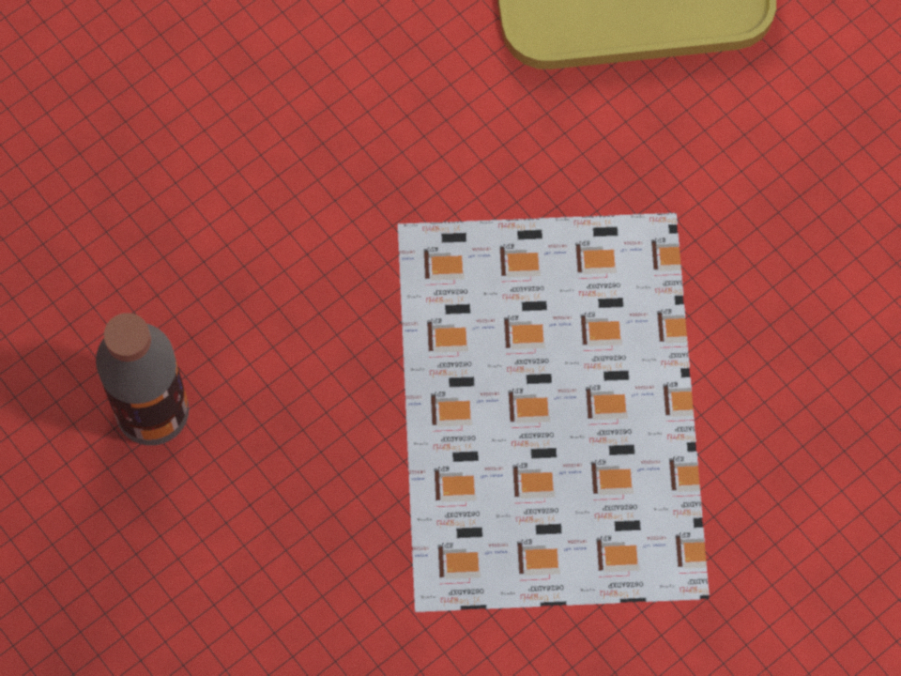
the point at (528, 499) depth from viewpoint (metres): 1.75
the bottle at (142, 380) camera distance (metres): 1.63
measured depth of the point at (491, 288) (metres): 1.80
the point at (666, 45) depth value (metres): 1.85
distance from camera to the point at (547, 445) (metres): 1.76
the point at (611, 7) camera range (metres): 1.87
